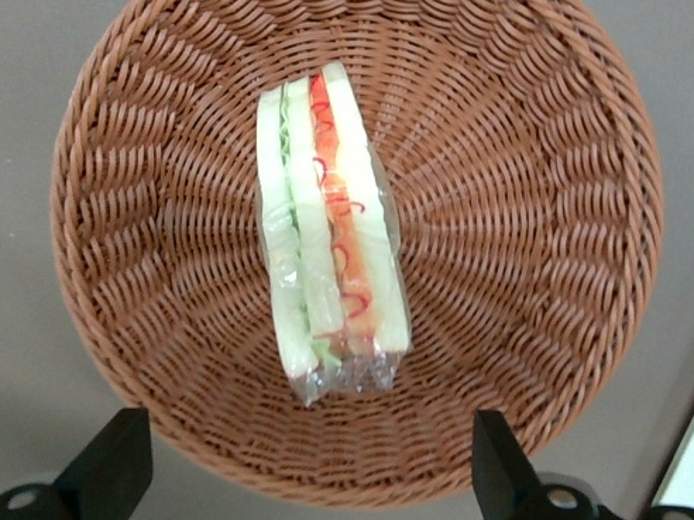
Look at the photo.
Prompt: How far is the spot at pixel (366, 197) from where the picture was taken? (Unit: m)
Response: roughly 0.217m

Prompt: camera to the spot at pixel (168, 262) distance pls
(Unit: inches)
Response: roughly 12.3in

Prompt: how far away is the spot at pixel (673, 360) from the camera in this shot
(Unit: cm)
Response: roughly 32.3cm

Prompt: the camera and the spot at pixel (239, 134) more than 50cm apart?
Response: no

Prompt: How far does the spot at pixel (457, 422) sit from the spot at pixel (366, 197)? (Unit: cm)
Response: roughly 15.4cm

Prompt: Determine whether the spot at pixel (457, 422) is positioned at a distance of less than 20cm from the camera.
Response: no

